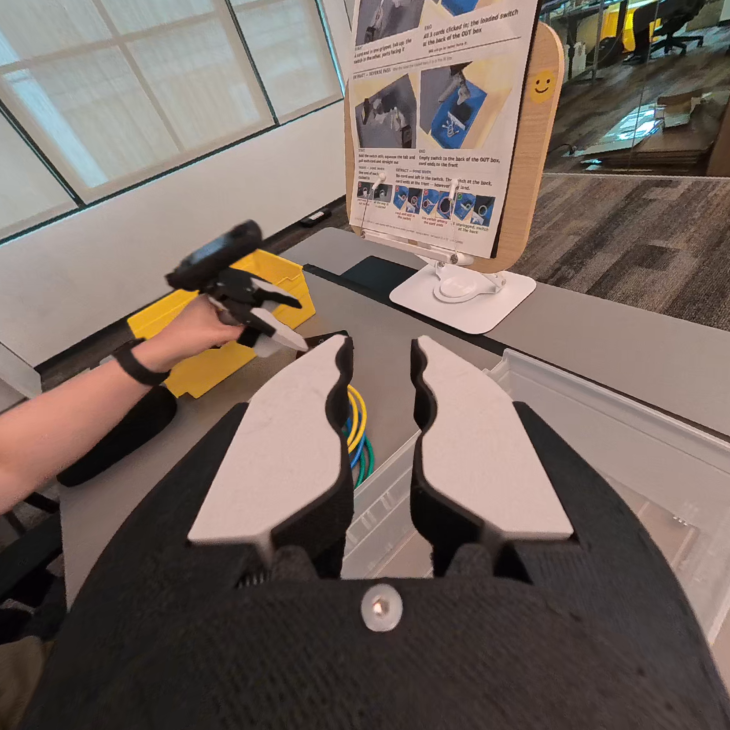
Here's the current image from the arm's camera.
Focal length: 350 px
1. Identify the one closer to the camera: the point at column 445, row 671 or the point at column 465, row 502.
The point at column 445, row 671
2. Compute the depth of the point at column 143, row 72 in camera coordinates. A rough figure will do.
Roughly 236 centimetres
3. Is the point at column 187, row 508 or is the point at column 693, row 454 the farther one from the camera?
The point at column 693, row 454
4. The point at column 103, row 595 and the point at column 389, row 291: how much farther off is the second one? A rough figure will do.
Roughly 63 centimetres
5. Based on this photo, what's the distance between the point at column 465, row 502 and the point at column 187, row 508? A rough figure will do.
Roughly 5 centimetres
